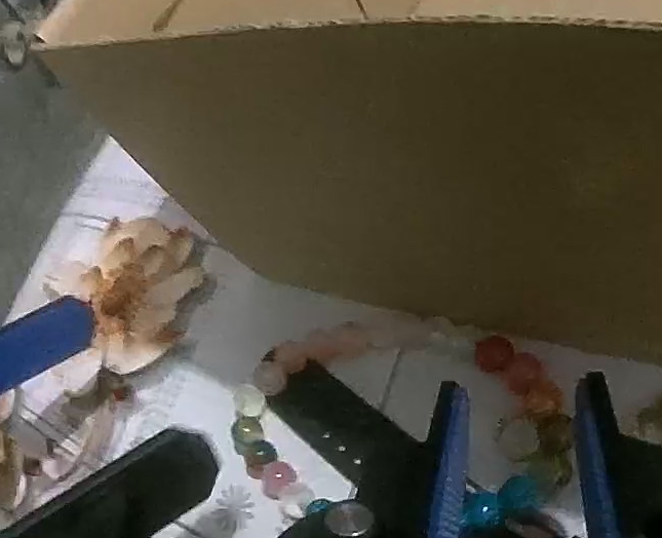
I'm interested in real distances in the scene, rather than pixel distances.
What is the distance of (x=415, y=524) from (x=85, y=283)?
0.228 m

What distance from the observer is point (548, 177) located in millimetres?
87

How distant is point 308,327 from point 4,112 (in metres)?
2.056

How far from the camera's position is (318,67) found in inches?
3.47

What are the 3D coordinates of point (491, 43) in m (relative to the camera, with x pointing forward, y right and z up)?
(0.067, 0.017, 0.026)

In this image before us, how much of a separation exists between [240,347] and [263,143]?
0.106m

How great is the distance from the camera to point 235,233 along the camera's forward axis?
7.46 inches

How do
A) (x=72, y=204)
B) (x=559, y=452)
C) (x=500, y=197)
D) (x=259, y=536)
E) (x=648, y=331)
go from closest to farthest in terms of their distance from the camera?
(x=500, y=197), (x=648, y=331), (x=559, y=452), (x=259, y=536), (x=72, y=204)

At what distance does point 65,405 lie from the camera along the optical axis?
0.793 feet

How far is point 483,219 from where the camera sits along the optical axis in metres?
0.109

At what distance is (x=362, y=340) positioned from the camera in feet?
0.626

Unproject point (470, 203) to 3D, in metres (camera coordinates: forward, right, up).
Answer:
(0.106, 0.024, 0.011)

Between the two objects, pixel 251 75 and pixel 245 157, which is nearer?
pixel 251 75

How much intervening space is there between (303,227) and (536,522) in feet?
0.297

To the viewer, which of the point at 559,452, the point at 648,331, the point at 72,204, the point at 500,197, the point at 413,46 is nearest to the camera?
the point at 413,46

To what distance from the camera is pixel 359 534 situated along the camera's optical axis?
79mm

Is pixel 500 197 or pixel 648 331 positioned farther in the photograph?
pixel 648 331

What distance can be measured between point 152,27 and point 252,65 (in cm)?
8.5

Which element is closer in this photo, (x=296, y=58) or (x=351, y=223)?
(x=296, y=58)

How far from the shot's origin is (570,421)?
14.7 centimetres

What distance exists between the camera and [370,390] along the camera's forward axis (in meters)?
0.181

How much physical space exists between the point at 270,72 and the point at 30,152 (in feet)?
5.629

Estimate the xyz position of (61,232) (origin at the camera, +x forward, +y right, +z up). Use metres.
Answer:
(0.304, -0.141, 0.017)
